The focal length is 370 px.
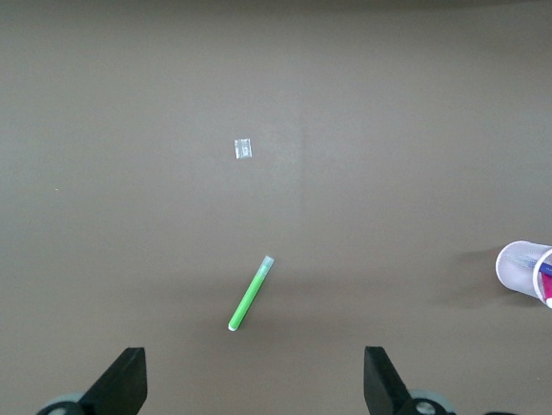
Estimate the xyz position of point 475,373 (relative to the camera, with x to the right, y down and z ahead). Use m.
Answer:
(0.329, 0.274, 0.597)

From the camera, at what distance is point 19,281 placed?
595 millimetres

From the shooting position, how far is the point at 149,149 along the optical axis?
588mm

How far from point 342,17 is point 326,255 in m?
0.375

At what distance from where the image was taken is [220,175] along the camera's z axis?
0.589m

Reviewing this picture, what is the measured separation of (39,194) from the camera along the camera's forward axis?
1.937ft

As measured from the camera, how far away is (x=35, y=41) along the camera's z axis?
1.913ft

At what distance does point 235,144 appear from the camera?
1.926 feet

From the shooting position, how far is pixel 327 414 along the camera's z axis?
0.599m

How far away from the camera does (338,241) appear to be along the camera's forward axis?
23.28 inches

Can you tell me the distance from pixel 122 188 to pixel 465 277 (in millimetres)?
571

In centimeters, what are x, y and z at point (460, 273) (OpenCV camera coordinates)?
(29.9, 10.7, 59.2)

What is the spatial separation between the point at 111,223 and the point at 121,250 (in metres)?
0.046

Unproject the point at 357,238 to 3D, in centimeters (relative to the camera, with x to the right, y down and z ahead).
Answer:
(13.0, 4.9, 59.1)

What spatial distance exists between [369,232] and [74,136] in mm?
493

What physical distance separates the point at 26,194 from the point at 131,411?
58.3cm

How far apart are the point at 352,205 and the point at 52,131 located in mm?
490

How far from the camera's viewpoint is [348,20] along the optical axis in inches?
22.85
